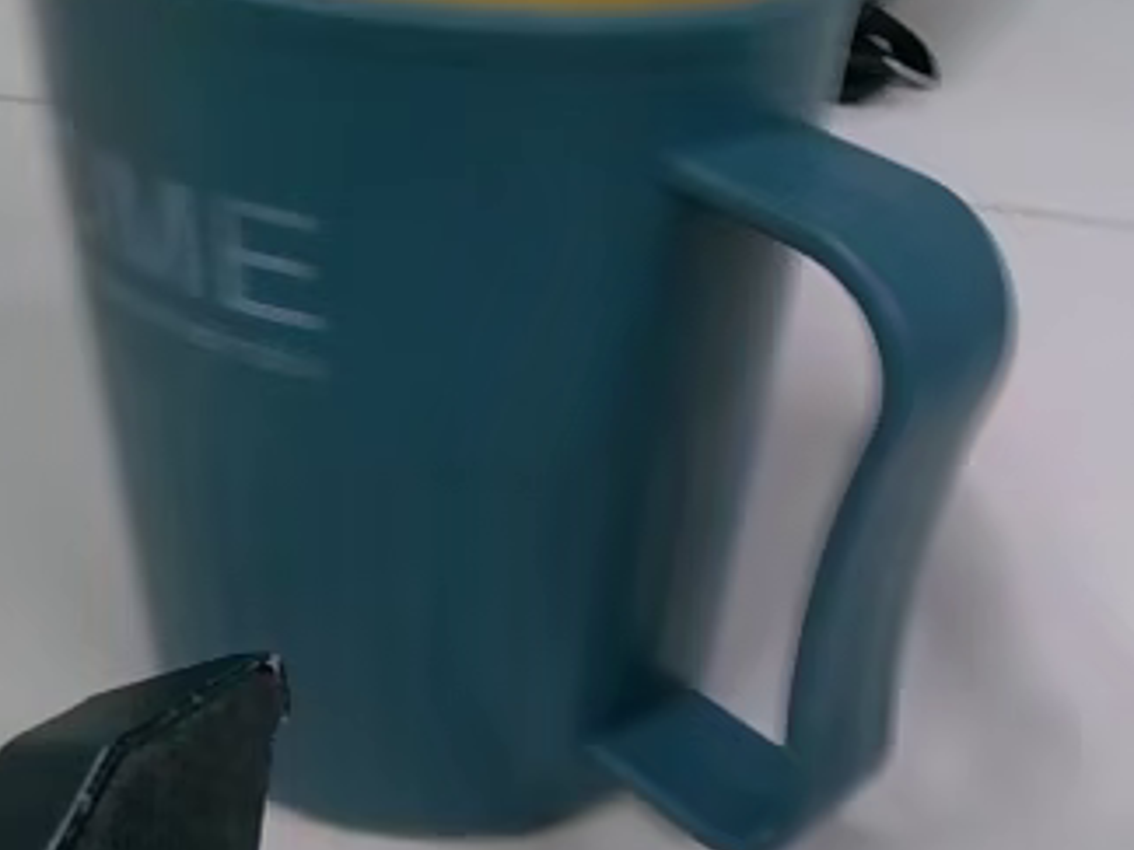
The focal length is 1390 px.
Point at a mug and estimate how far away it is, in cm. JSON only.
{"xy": [449, 162], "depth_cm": 11.3}
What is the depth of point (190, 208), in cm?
12.0
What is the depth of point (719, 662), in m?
0.200
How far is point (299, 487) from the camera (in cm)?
13.7
